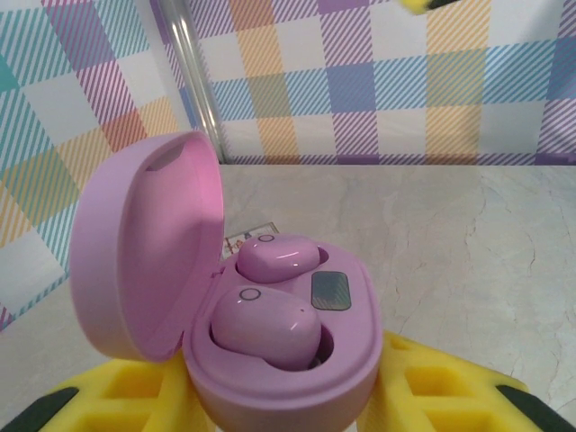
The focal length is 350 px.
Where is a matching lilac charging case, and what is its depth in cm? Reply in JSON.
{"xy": [148, 276], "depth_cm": 7.1}
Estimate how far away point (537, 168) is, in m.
0.525
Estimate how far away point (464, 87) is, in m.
0.583
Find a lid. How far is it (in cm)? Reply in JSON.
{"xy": [147, 238], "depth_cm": 7.2}
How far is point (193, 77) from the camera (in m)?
0.754
